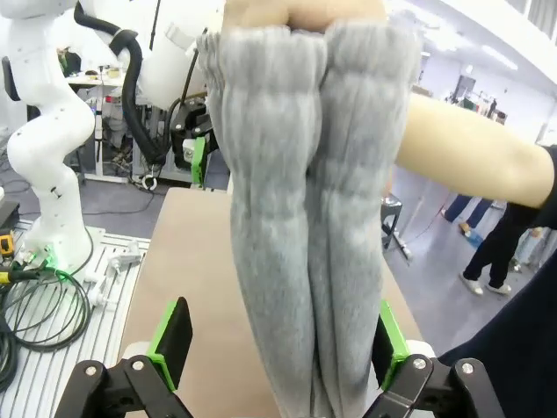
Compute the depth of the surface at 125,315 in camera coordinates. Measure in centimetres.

64 centimetres

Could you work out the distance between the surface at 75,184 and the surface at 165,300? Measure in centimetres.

36 centimetres

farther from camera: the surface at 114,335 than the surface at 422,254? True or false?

False

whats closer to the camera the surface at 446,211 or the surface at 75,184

The surface at 75,184

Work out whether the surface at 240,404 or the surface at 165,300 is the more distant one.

The surface at 165,300

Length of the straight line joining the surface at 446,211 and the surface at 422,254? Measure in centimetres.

99 centimetres

